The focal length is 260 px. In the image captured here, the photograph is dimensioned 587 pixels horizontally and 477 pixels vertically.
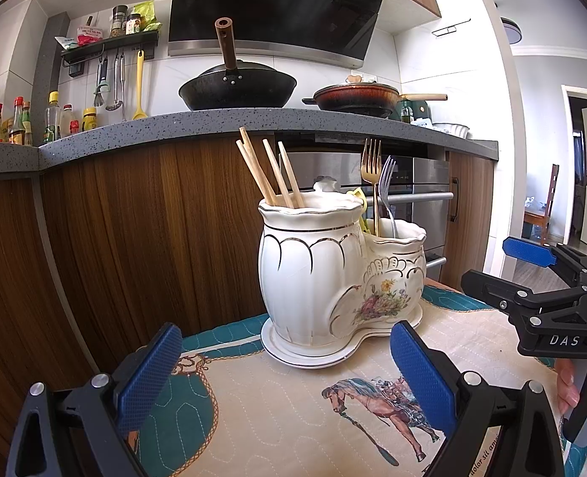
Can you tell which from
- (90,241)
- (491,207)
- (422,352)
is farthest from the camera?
(491,207)

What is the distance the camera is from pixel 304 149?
2.061 feet

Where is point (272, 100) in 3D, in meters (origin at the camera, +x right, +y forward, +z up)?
(-0.058, 0.688, 0.406)

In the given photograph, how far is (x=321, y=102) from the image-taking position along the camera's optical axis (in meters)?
0.870

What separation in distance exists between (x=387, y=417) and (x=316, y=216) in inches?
6.62

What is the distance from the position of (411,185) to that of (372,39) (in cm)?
111.3

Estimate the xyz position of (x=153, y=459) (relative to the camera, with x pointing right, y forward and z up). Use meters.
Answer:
(-0.101, 0.115, -0.159)

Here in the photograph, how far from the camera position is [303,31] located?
2.834ft

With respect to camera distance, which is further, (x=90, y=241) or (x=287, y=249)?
(x=90, y=241)

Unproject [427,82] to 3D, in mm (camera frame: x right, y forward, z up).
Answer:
(734, 1094, 858)

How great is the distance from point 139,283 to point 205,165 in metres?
0.252

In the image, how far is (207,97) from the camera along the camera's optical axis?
23.79 inches

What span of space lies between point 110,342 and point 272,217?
0.484 meters

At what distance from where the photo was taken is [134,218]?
0.395 metres

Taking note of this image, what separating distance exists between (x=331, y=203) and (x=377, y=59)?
142.0cm

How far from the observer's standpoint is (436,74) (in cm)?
101.8

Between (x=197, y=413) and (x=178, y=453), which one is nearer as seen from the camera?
(x=178, y=453)

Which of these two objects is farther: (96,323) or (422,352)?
(96,323)

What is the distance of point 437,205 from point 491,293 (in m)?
0.695

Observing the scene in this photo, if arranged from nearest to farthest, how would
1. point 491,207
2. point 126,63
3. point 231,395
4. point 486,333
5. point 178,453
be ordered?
1. point 178,453
2. point 231,395
3. point 486,333
4. point 126,63
5. point 491,207

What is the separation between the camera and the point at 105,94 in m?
0.662

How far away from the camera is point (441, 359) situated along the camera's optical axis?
0.072 m

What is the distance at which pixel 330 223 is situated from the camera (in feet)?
0.592
